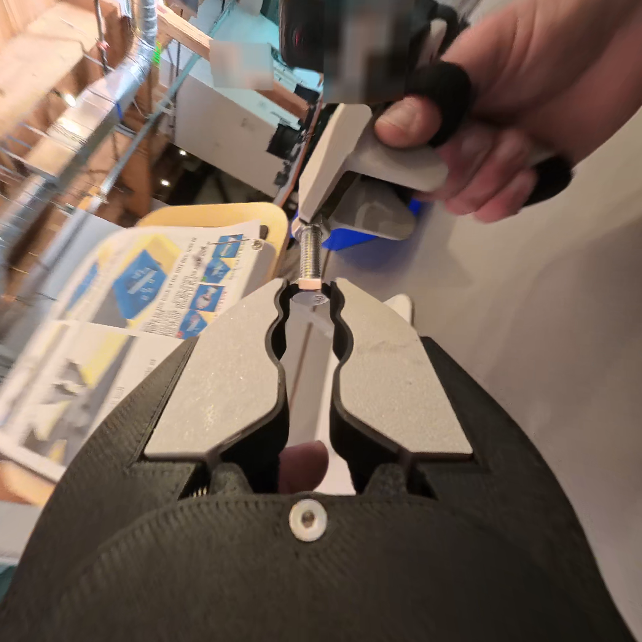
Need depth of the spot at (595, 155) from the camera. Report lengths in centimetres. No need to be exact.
~21 cm
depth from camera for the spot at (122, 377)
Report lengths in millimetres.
~299 mm
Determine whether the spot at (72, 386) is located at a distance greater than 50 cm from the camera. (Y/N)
N
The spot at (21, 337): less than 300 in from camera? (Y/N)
Y
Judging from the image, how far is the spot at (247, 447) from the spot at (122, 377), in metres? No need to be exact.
~0.30 m
